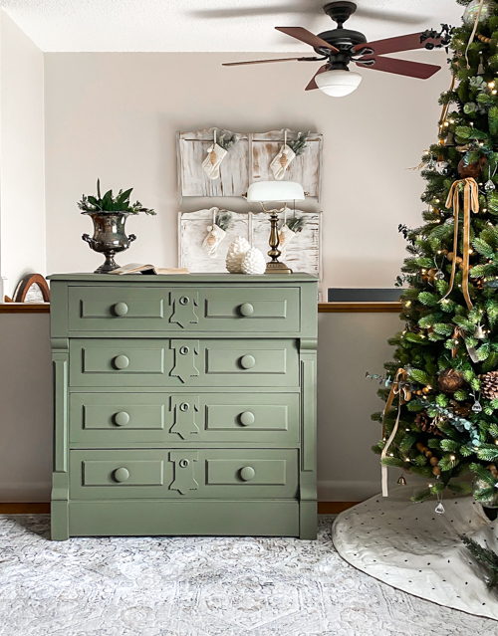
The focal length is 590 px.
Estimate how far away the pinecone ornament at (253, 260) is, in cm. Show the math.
Endpoints: (253, 246), (253, 274)
Actual size ≈ 10.9 cm
Apparent size = 274 − 246 = 28 px
Distance from the camera = focal length × actual size ÷ apparent size = 590 × 10.9 ÷ 28 = 229.7 cm
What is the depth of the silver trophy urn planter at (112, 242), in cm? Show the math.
Endpoints: (108, 211), (108, 272)
Actual size ≈ 25.0 cm
Apparent size = 272 − 211 = 61 px
Distance from the camera = focal length × actual size ÷ apparent size = 590 × 25.0 ÷ 61 = 241.8 cm
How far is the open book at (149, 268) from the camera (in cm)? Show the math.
Endpoints: (109, 271), (188, 271)
Actual size ≈ 30.7 cm
Apparent size = 188 − 109 = 79 px
Distance from the camera = focal length × actual size ÷ apparent size = 590 × 30.7 ÷ 79 = 229.3 cm
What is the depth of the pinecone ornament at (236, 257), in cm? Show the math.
Endpoints: (243, 237), (231, 273)
Actual size ≈ 15.1 cm
Apparent size = √((243 − 231)² + (273 − 237)²) = 38 px
Distance from the camera = focal length × actual size ÷ apparent size = 590 × 15.1 ÷ 38 = 234.4 cm
